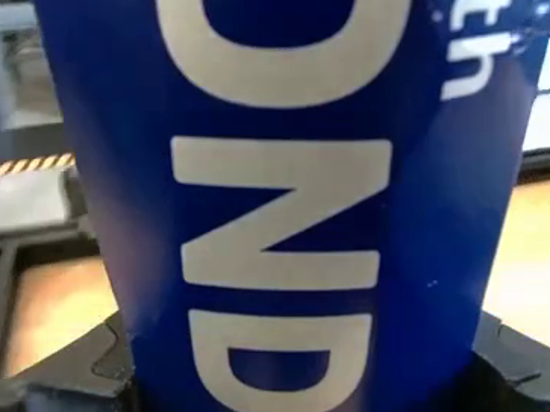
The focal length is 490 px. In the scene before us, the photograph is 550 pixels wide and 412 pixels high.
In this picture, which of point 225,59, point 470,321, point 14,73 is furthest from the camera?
point 14,73

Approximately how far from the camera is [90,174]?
5.8 centimetres

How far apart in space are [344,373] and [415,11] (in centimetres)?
4.4

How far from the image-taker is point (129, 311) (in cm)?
6.6

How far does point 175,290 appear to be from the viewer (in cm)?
6.1

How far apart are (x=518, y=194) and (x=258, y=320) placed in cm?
37.4

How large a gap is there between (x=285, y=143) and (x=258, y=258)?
0.014m

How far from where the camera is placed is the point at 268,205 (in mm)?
54

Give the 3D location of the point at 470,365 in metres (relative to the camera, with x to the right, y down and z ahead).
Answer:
(0.026, 0.021, 0.068)

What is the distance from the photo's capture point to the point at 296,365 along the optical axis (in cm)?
6.4

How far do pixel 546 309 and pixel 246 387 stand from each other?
0.882 feet

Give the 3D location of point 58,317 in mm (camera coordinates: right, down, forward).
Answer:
(-124, 63, 271)

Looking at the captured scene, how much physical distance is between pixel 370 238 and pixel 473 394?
0.095ft

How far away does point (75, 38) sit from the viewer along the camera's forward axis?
4.8cm

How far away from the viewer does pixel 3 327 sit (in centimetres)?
24.9

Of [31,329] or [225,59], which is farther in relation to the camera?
[31,329]

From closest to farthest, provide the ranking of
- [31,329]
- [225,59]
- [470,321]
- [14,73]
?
[225,59], [470,321], [31,329], [14,73]

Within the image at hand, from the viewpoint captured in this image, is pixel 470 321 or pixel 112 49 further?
pixel 470 321

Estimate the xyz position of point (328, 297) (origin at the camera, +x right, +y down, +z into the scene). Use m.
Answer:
(0.006, 0.011, 0.060)

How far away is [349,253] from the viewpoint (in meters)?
0.057

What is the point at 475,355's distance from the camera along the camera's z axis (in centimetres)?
6.8
